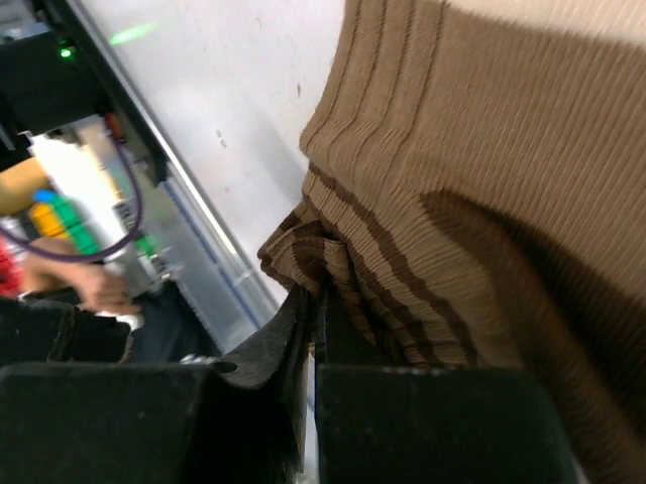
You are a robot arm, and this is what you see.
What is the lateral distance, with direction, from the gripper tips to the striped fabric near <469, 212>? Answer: Right by 0.032 m
